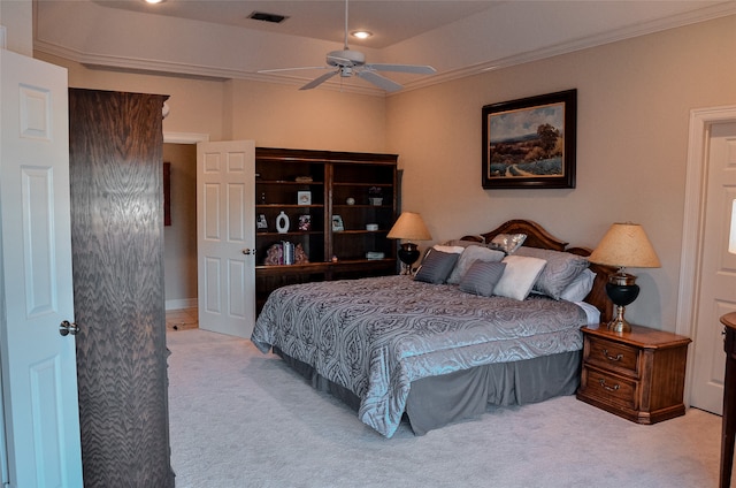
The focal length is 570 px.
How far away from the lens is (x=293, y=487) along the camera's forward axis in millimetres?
2963

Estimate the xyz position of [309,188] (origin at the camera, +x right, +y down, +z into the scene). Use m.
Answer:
(-0.69, -0.66, 6.77)

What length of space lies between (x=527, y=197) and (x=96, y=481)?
4.14 m

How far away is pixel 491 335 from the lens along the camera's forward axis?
3855 mm

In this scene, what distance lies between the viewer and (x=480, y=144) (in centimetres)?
587

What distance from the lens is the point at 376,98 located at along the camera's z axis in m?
7.26

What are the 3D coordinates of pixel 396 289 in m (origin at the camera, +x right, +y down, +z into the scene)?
(0.25, 0.40, 5.09)

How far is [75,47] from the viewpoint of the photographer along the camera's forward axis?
5391 mm

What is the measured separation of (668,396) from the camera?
3.92 m

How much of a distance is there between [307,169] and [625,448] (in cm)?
451

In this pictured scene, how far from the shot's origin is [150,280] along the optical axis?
2.63 m

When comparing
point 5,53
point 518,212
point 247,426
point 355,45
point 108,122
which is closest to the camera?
point 5,53

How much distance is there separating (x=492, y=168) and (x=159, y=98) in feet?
12.3

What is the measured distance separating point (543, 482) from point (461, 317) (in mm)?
1252

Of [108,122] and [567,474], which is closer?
[108,122]

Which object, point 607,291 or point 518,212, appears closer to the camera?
point 607,291

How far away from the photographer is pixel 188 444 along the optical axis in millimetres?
3443

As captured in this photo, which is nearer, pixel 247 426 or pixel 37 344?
pixel 37 344

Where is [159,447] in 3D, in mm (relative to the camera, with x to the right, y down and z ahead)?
(-1014, 986, 2779)

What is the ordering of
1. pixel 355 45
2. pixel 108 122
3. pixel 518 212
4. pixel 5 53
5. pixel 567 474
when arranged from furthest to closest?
1. pixel 355 45
2. pixel 518 212
3. pixel 567 474
4. pixel 108 122
5. pixel 5 53

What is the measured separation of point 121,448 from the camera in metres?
2.69

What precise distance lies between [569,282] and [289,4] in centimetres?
344

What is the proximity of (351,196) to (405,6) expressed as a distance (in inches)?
100
